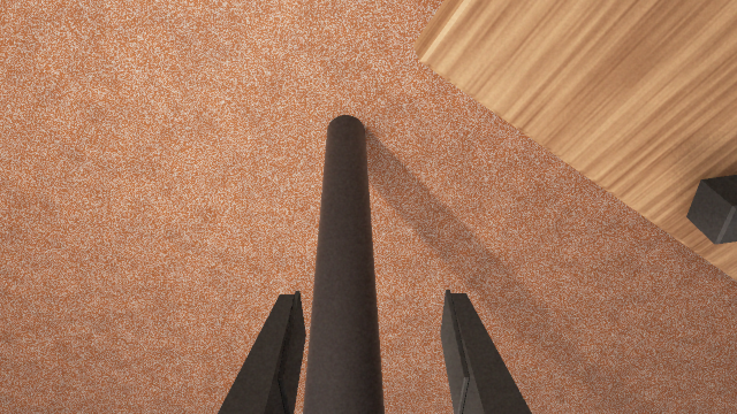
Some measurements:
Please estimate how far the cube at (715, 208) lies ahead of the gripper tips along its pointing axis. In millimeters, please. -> 120
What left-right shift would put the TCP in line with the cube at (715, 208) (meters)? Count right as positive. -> +0.195
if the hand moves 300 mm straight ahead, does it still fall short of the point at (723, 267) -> no
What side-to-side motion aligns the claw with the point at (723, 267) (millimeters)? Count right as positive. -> +248
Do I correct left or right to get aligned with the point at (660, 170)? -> right
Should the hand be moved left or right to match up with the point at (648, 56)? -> right
